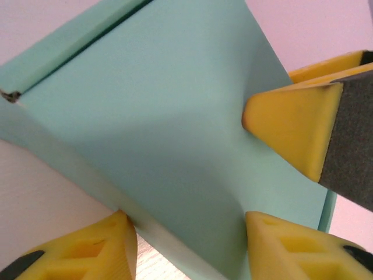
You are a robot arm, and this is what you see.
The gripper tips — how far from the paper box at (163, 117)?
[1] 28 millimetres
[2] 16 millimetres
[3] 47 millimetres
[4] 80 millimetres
3
